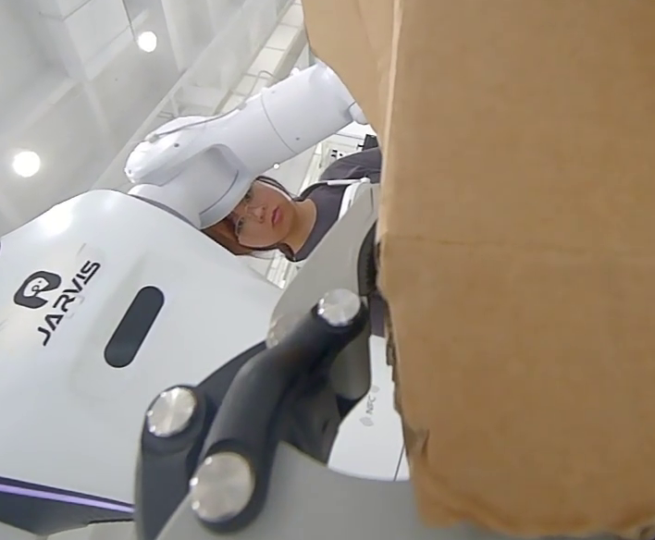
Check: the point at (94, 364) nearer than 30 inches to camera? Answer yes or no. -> yes
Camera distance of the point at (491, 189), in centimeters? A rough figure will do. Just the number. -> 7
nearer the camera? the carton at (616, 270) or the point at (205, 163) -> carton at (616, 270)
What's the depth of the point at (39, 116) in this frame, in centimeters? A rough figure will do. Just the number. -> 437
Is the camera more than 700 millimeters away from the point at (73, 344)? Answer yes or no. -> no
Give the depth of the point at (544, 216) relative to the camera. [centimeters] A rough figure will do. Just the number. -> 7
